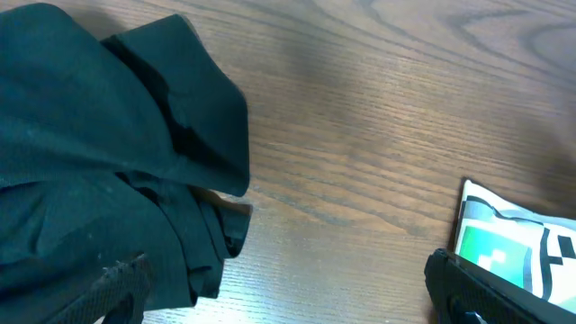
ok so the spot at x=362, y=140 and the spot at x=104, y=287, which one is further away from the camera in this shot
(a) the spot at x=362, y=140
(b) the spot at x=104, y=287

a

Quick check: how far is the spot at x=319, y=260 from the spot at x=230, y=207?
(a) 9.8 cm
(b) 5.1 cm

a

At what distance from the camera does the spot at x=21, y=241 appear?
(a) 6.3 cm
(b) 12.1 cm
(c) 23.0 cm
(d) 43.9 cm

c

